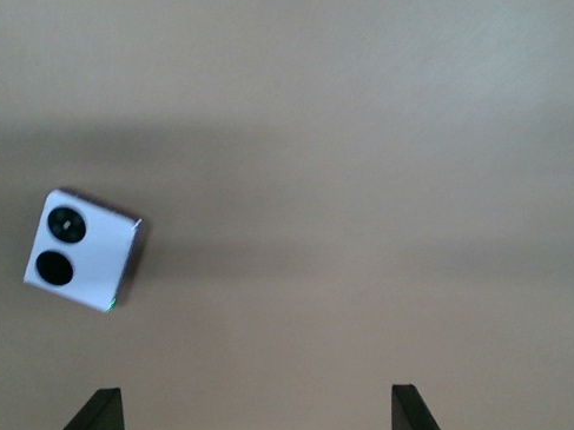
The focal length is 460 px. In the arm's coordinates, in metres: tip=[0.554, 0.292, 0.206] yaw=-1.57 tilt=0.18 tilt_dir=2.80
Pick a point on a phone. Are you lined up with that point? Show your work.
Phone: at (79, 252)
Spot straight below the gripper: (287, 227)
Error right in the picture: about -0.165 m
Error up in the picture: about -0.015 m
Picture right, in the arm's axes = (cos(yaw), sin(yaw)) = (cos(-1.57), sin(-1.57)) = (0.001, -1.000)
Picture up, in the arm's axes = (-sin(yaw), cos(yaw)) = (1.000, 0.001)
Move = error right * picture right + error up * picture up = -0.165 * (0.001, -1.000) + (-0.015) * (1.000, 0.001) = (-0.015, 0.165) m
Target = tip + move = (0.554, 0.292) + (-0.015, 0.165) = (0.539, 0.457) m
Distance to move = sqrt((-0.015)^2 + 0.165^2) = 0.166 m
Lined up (within 0.02 m)? 0.166 >= 0.02, so no
